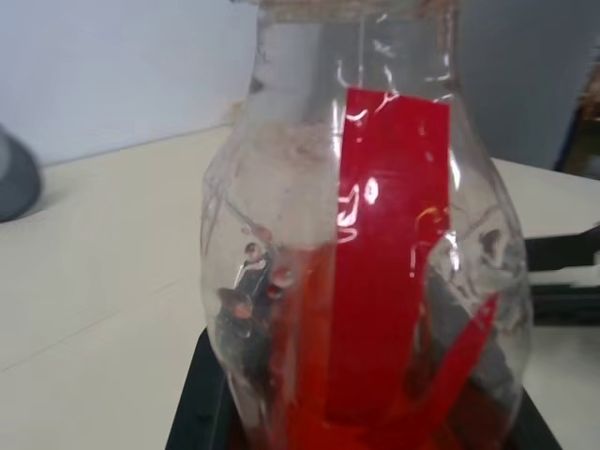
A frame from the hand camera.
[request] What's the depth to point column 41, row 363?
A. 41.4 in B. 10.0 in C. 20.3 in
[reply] B.
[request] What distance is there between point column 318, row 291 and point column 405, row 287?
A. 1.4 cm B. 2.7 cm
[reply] A.
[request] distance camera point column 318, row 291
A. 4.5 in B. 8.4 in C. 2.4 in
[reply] C.
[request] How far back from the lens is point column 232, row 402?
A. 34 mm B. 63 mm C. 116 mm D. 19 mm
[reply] B.
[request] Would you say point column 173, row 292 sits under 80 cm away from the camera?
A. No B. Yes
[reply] B.
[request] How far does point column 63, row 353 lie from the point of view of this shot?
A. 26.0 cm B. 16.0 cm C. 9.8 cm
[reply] A.
